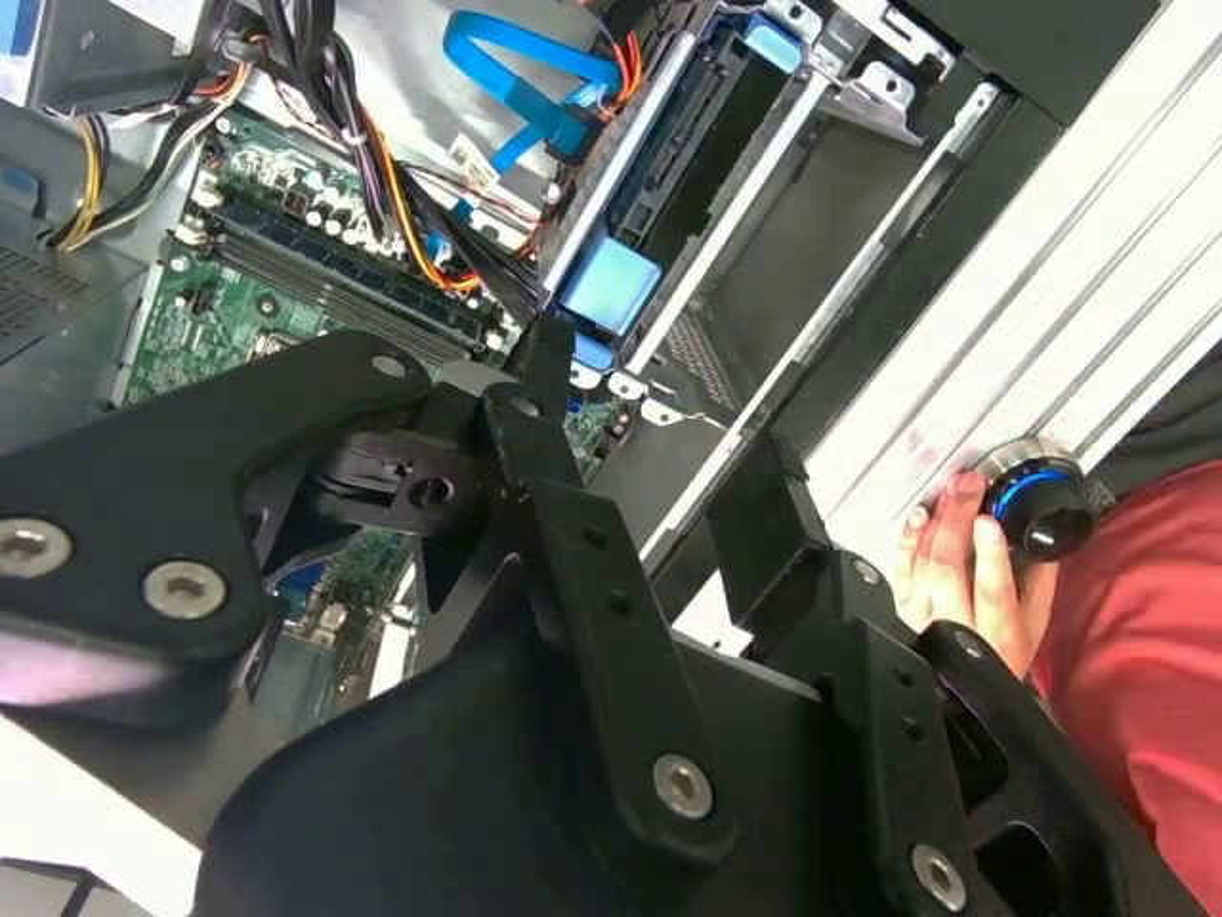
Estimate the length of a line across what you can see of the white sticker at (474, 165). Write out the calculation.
Real span ≈ 2.5 cm
Endpoints: (454, 140), (491, 187)
Span in the image = √((491 - 454)² + (187 - 140)²) = 60 px
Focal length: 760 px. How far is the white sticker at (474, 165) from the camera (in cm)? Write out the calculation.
Distance = focal length · real span / span in the image = 760 · 2.5 / 60 = 31.7 cm
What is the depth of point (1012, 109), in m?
0.211
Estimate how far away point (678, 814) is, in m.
0.062
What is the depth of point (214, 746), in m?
0.064
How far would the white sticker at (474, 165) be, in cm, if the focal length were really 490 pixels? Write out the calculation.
Distance = focal length · real span / span in the image = 490 · 2.5 / 60 = 20.4 cm
